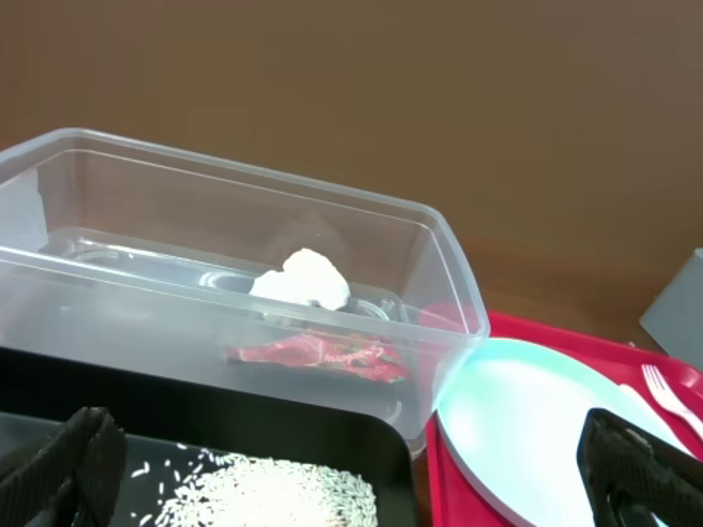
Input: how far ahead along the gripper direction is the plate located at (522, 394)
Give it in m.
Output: 0.227 m from the fingertips.
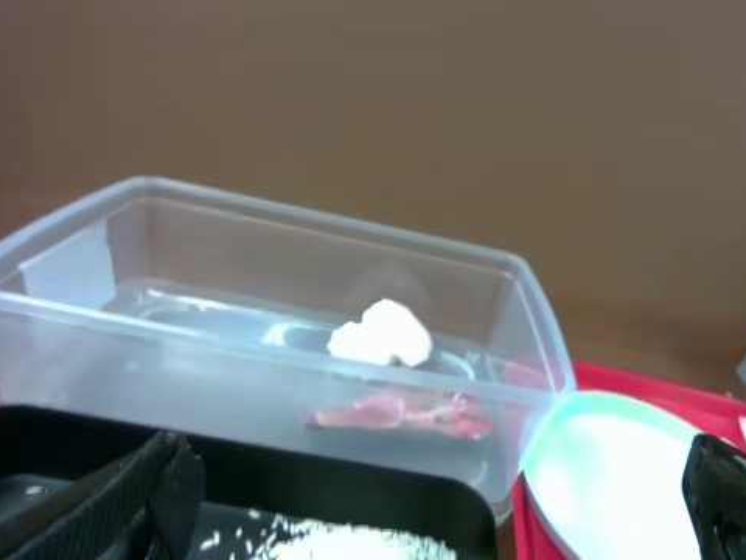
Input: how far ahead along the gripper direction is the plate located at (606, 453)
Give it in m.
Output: 0.215 m from the fingertips.
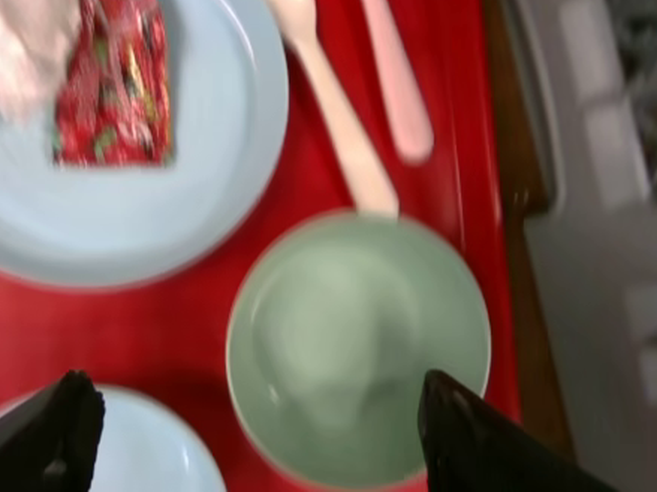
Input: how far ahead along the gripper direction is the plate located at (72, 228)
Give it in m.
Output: 0.140 m from the fingertips.
